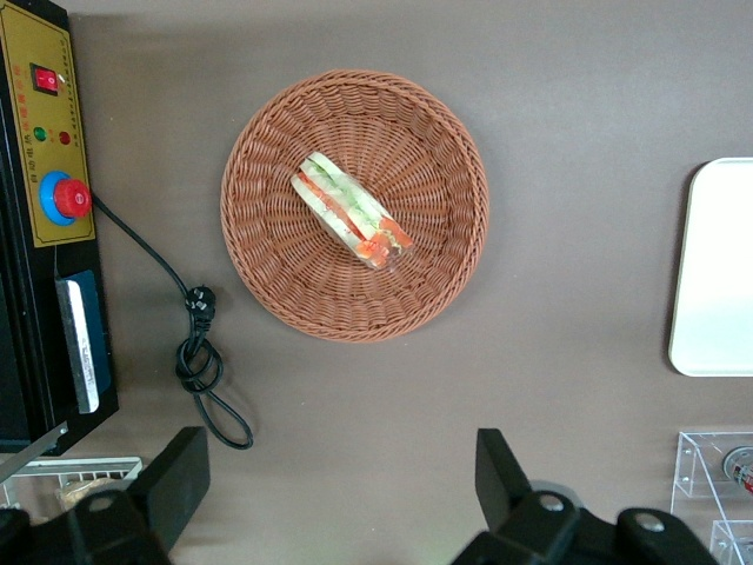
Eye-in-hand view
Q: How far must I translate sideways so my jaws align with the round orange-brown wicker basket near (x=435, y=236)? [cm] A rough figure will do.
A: 8 to the right
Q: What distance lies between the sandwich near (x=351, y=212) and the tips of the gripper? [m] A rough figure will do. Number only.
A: 0.30
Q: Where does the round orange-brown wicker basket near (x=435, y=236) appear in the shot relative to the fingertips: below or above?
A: above
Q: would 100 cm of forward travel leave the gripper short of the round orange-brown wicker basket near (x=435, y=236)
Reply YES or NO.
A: NO
